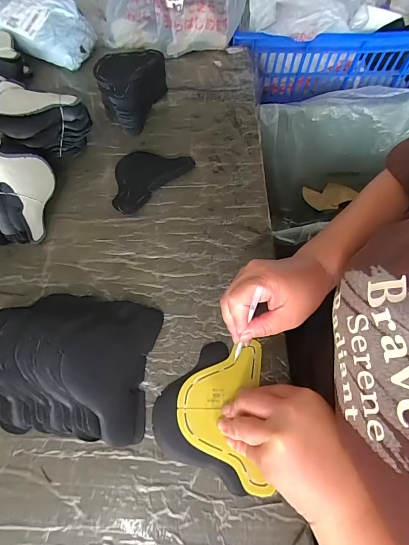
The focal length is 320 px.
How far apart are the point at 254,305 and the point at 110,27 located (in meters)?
0.655

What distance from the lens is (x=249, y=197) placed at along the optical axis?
46.7 cm

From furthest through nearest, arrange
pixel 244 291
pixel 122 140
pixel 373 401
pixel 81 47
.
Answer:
pixel 81 47
pixel 122 140
pixel 244 291
pixel 373 401

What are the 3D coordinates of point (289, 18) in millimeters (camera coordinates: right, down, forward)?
(159, -475, 567)

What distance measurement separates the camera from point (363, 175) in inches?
32.44

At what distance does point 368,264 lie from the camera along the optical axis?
0.275 meters

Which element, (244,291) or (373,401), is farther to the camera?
(244,291)

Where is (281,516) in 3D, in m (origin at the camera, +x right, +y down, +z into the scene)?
(0.067, 0.214, 0.315)

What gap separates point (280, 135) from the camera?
2.432ft

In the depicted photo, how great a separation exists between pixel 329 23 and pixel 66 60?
0.511 metres

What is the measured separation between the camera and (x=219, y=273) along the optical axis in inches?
16.38

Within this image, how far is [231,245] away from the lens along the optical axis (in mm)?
433

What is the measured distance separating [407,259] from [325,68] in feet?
2.107

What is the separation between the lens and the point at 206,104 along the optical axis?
22.06 inches

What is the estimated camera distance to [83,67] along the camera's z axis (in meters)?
0.595

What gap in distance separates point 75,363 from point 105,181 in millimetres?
276

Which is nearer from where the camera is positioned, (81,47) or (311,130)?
(81,47)

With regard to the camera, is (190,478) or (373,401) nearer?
(373,401)

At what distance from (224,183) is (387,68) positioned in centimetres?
53.2

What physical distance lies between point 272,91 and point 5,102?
0.595 m

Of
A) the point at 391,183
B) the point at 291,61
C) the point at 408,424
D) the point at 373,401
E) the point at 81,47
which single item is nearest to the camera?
the point at 408,424

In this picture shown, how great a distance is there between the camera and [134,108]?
0.479 meters

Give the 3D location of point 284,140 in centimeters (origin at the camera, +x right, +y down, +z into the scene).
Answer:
(19.0, -32.1, 76.0)
